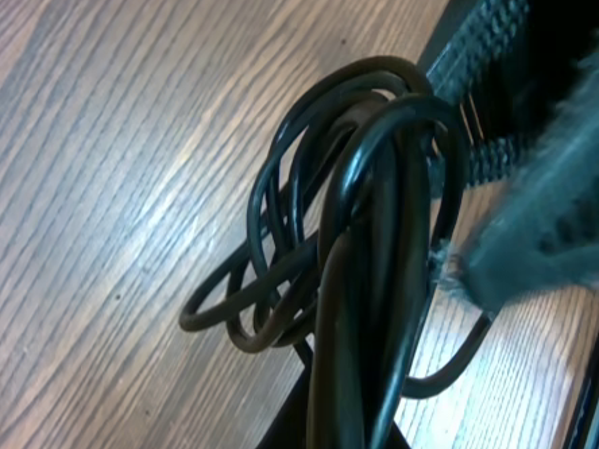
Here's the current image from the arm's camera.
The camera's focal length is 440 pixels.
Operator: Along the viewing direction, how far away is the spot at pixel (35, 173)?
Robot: 28.8 cm
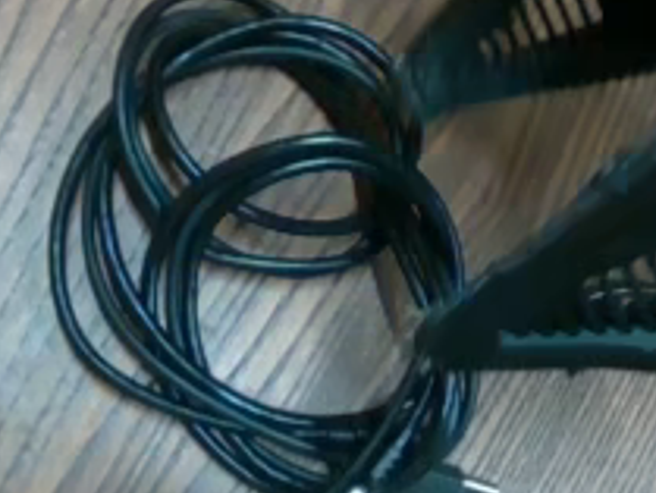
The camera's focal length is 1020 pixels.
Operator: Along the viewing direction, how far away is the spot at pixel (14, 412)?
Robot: 27.9 cm
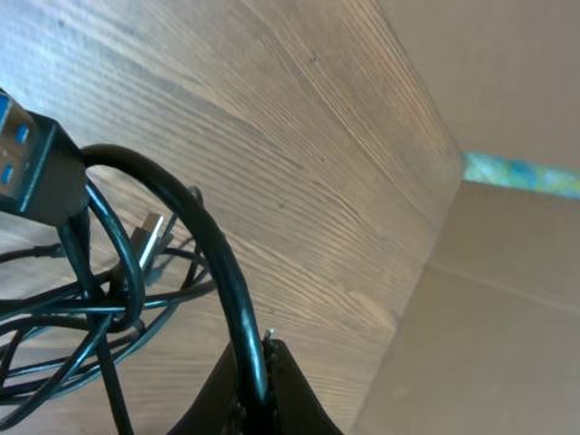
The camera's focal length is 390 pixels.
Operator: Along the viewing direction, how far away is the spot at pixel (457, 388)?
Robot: 78.8 cm
